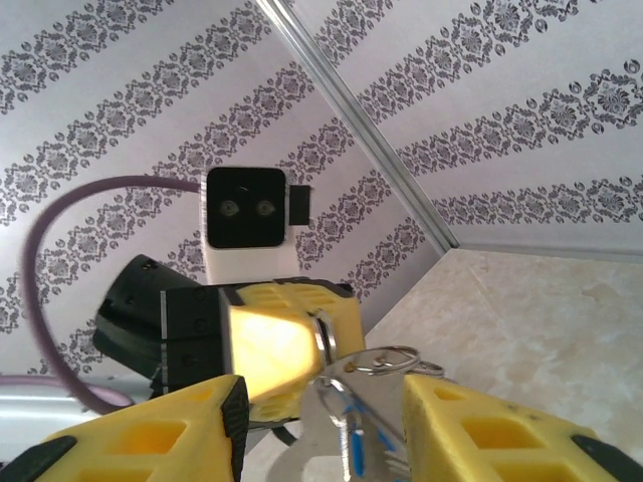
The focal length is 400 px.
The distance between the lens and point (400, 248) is 876 mm.
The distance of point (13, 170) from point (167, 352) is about 661 mm.
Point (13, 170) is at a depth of 645 mm.
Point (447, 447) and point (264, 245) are 158 mm apart.
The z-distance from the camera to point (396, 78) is 664 mm.
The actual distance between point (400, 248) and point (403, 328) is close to 212 mm.
